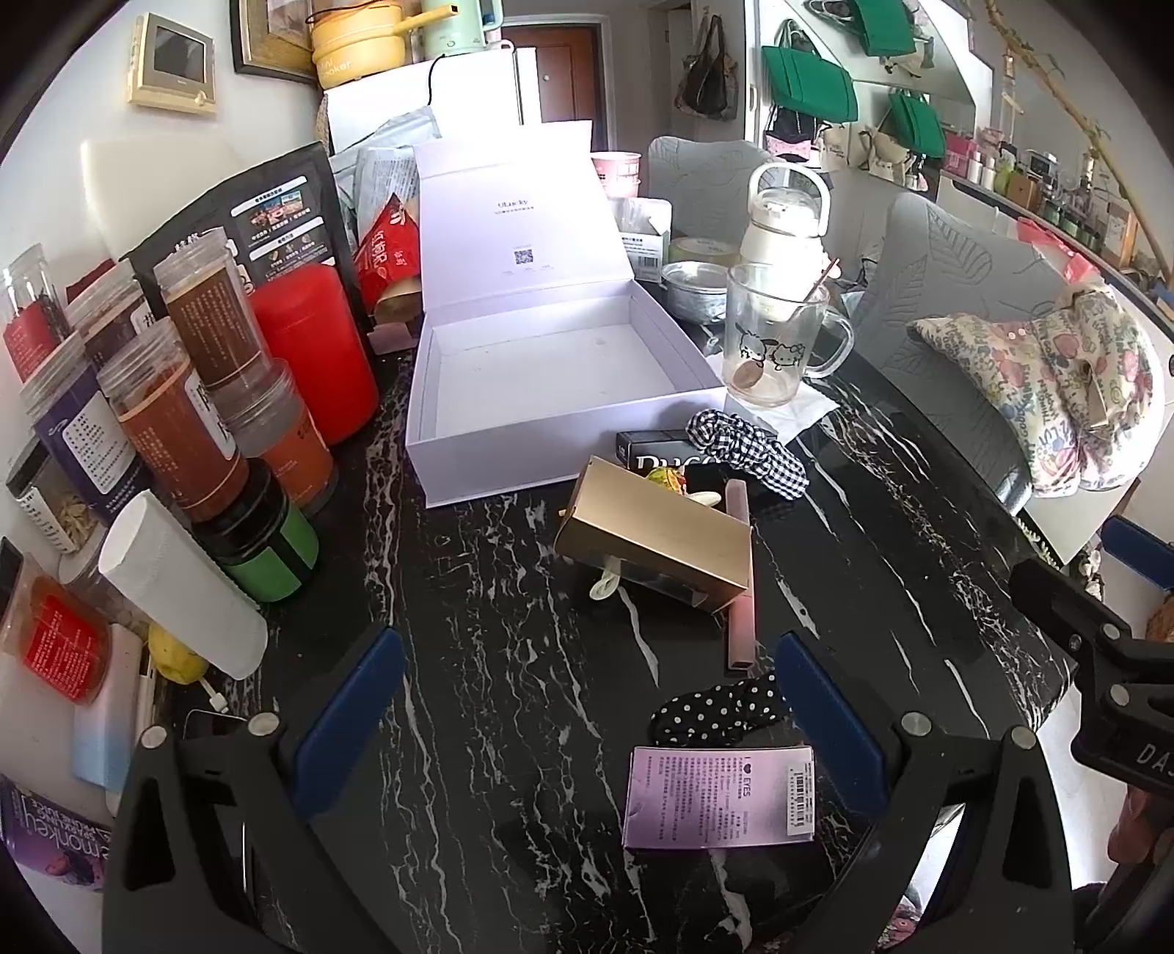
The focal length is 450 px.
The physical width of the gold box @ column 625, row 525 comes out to 5cm.
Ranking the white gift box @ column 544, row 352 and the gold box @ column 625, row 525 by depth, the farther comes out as the white gift box.
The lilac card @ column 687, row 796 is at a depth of 16cm.
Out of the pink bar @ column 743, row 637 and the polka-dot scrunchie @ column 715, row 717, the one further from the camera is the pink bar.
